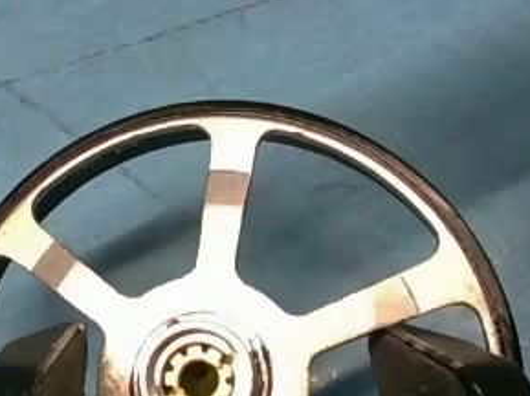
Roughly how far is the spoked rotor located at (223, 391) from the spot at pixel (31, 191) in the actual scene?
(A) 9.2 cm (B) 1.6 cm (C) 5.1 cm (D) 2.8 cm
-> (C) 5.1 cm
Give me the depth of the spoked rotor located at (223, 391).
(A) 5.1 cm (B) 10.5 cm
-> (B) 10.5 cm
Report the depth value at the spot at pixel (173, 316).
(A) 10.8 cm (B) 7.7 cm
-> (A) 10.8 cm
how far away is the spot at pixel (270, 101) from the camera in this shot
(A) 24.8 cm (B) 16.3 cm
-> (B) 16.3 cm
